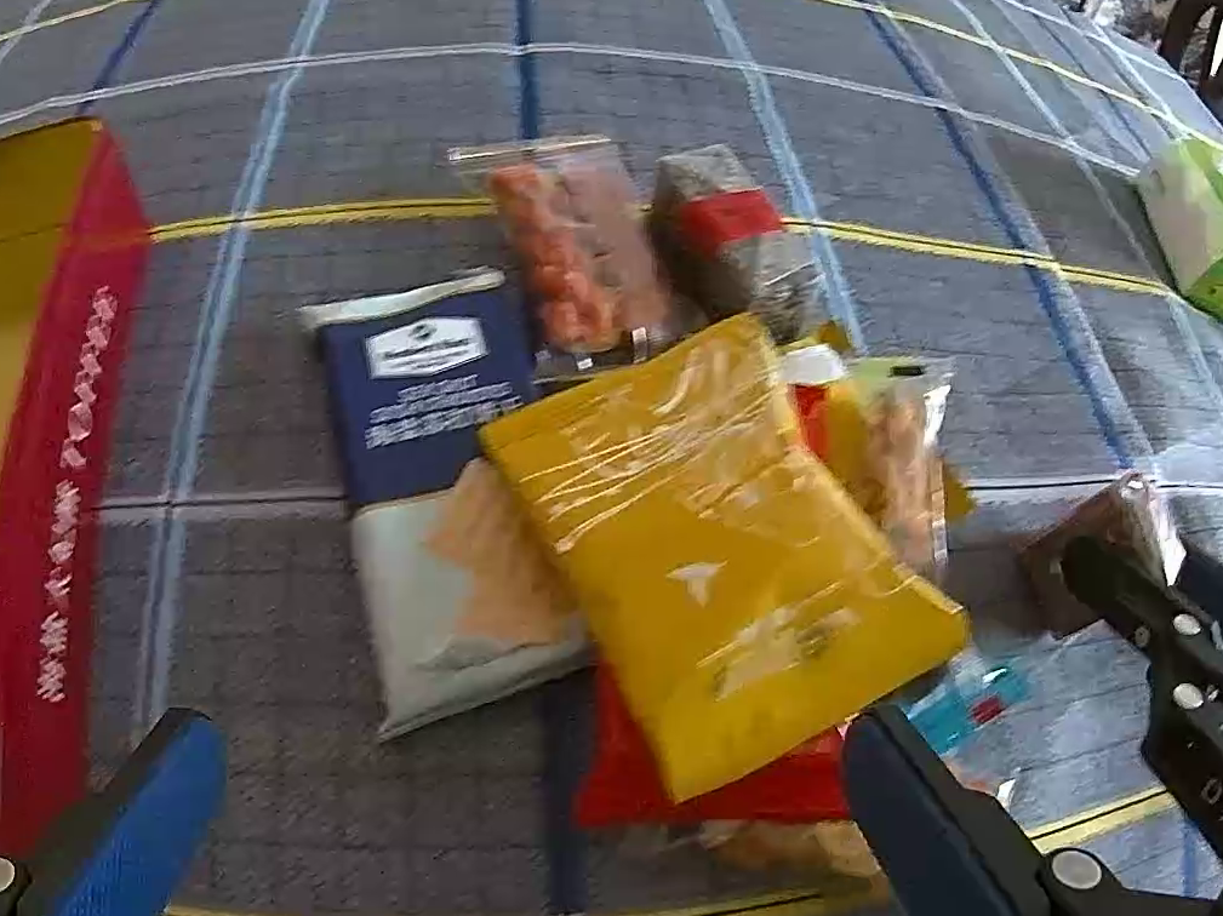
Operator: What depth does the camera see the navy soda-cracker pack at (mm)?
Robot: The range from the camera to the navy soda-cracker pack is 165 mm.
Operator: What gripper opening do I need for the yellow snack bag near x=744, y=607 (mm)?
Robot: To grasp the yellow snack bag near x=744, y=607, the gripper must open about 59 mm.
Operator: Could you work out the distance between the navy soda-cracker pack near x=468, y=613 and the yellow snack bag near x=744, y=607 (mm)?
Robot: Between the navy soda-cracker pack near x=468, y=613 and the yellow snack bag near x=744, y=607, the distance is 62 mm.
